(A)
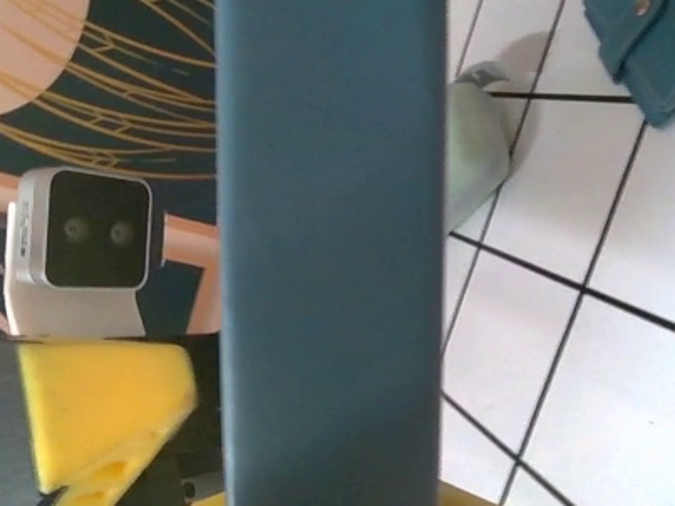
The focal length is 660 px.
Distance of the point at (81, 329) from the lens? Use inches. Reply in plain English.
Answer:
I'd estimate 9.2 in.
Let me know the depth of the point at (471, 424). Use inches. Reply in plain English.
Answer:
Maybe 16.0 in.
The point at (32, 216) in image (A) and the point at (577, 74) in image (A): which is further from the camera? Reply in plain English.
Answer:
I'd go with the point at (577, 74) in image (A).
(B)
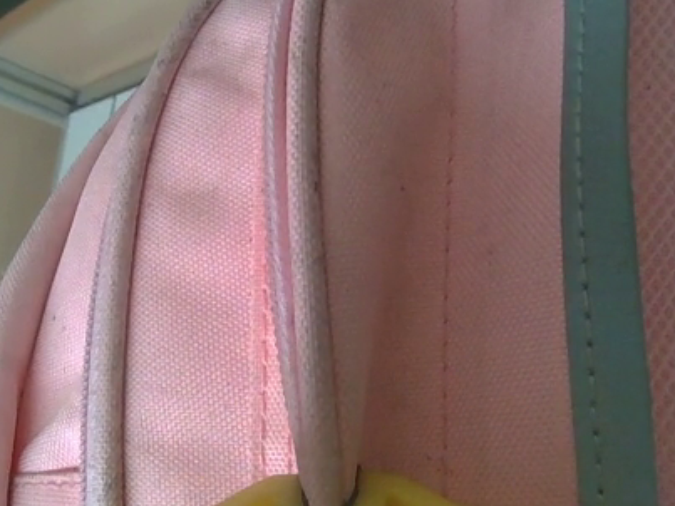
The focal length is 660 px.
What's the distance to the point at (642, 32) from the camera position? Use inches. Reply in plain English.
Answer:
Roughly 3.7 in.
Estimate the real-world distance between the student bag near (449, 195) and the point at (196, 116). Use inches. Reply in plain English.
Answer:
Looks like 2.0 in.
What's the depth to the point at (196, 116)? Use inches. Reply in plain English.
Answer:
It's about 4.8 in away.
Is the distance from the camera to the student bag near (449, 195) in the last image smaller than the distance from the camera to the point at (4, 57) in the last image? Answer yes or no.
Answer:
Yes.
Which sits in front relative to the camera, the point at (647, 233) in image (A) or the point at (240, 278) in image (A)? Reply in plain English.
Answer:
It's the point at (240, 278) in image (A).
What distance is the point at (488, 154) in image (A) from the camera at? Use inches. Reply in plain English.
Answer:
Approximately 16.3 in.
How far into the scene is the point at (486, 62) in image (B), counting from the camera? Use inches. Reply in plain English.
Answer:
It's roughly 4.3 in from the lens.
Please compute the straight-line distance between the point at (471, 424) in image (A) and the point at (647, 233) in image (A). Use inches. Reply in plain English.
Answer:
approx 6.2 in
